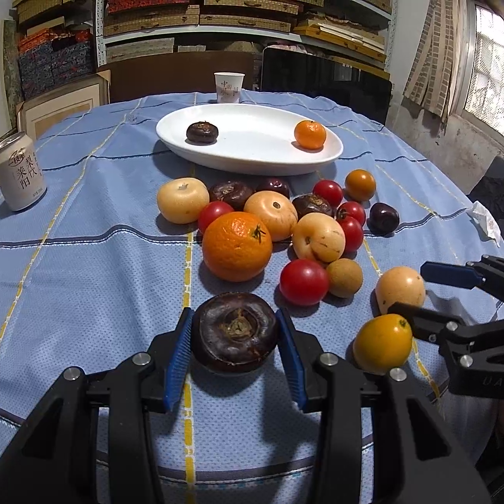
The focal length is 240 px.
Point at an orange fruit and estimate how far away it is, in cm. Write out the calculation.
Location: (236, 245)
Edges: (202, 246), (272, 246)
Span in pixels = 272 - 202 = 70 px
Real span ≈ 4.4 cm
Depth = focal length · real span / span in pixels = 240 · 4.4 / 70 = 15.1 cm
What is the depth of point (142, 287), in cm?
15.0
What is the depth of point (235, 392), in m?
0.111
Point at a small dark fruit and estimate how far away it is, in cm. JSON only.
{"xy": [234, 336], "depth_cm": 10.2}
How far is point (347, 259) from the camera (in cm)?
15.1
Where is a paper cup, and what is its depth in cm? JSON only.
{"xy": [228, 81], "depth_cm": 44.1}
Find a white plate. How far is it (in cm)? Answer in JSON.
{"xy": [256, 142], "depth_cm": 31.3}
